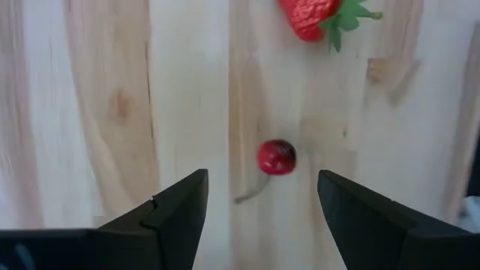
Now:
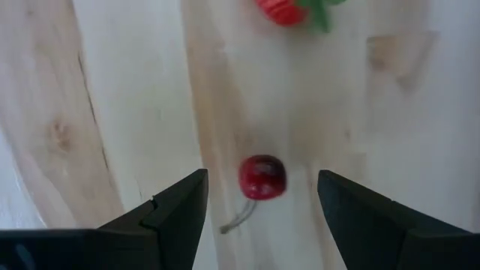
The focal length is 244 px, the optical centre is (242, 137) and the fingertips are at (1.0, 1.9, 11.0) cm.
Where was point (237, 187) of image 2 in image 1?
[254, 165]
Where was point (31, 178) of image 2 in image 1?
[91, 139]
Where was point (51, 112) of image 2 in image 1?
[116, 84]
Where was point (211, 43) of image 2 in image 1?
[248, 47]
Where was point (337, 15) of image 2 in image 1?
[347, 38]
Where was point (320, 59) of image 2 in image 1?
[331, 71]
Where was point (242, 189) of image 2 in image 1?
[259, 165]
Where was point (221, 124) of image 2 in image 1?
[248, 112]
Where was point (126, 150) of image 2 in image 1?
[170, 126]
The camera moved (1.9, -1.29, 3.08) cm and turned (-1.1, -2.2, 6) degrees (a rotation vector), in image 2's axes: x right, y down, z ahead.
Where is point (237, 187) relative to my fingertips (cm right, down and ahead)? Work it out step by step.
Match in image 1: (254, 165)
Lens distortion: small
Corrected for the turn = (254, 165) rotated by (1.1, 2.2, -6) degrees = (266, 158)
Parallax in x = 266 - 237 = 29 px
Pixels from centre = 266 - 242 = 24 px
Depth = (focal length * move right - pixels from centre * move ahead) / parallax = (244 * 1.9 - 24 * 3.08) / 29 = (463.6 - 73.92) / 29 = 389.68 / 29 = 13.4 cm
Right of the camera = (x - centre x) * depth / focal length = (237 - 242) * 13.4 / 244 = -0.3 cm
Down from the camera = (y - centre y) * depth / focal length = (187 - 137) * 13.4 / 244 = 2.7 cm
From the fingertips = (right, down, depth) - fingertips = (-0.3, 2.7, 13.4) - (1.0, 1.9, 11.0) = (-1.3, 0.8, 2.4) cm
Between the fingers? no
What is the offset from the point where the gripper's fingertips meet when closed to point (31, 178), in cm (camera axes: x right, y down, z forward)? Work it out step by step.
Match in image 1: (91, 139)
Lens distortion: small
Corrected for the turn = (91, 139) rotated by (1.1, 2.2, -6) degrees = (104, 149)
Parallax in x = 104 - 31 = 73 px
Pixels from centre = 104 - 242 = -138 px
Depth = (focal length * move right - pixels from centre * move ahead) / parallax = (244 * 1.9 - (-138) * 3.08) / 73 = (463.6 - (-425.04)) / 73 = 888.64 / 73 = 12.2 cm
Right of the camera: about -10.7 cm
Down from the camera: about 2.1 cm
From the fingertips = (right, down, depth) - fingertips = (-10.7, 2.1, 12.2) - (1.0, 1.9, 11.0) = (-11.7, 0.2, 1.2) cm
Between the fingers? no
